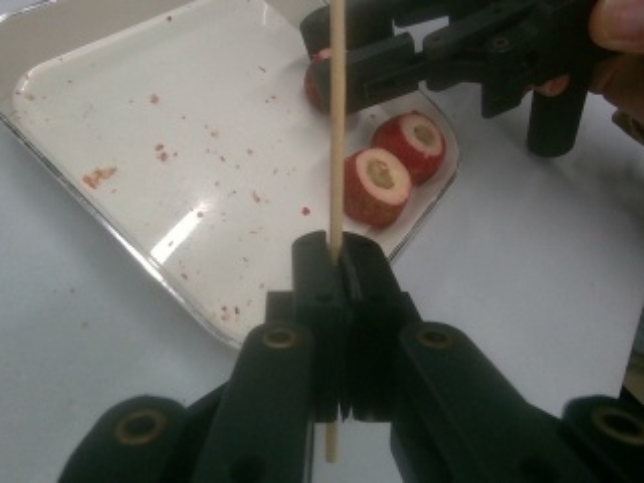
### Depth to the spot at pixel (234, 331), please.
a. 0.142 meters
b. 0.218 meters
a

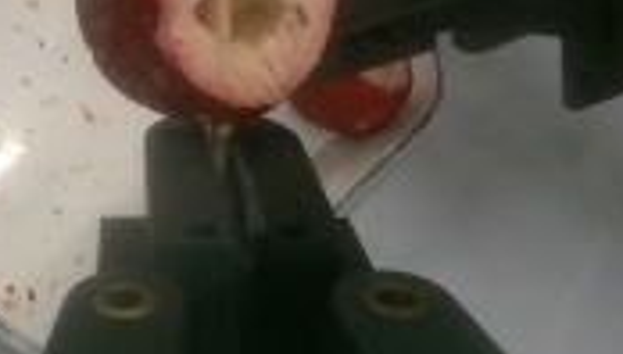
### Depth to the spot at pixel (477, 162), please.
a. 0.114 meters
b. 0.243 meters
b

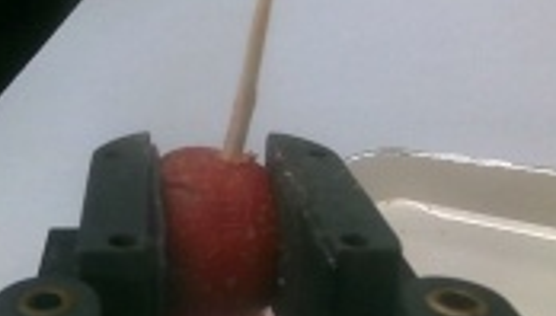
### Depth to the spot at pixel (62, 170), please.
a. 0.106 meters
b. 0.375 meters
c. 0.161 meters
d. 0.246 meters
b

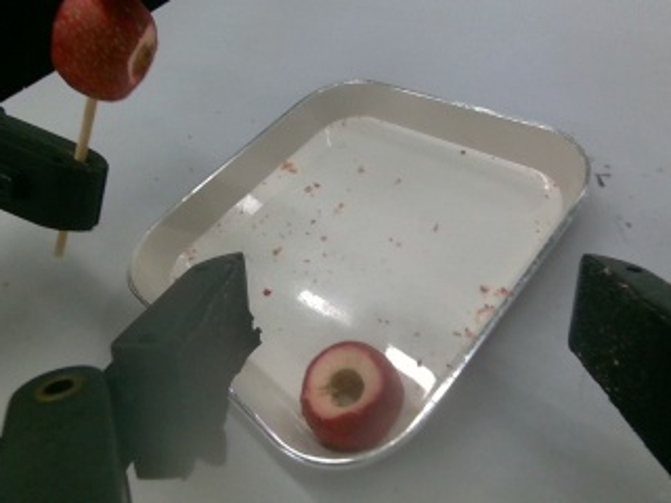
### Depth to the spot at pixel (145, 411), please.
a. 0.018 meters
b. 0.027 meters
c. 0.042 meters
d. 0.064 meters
d

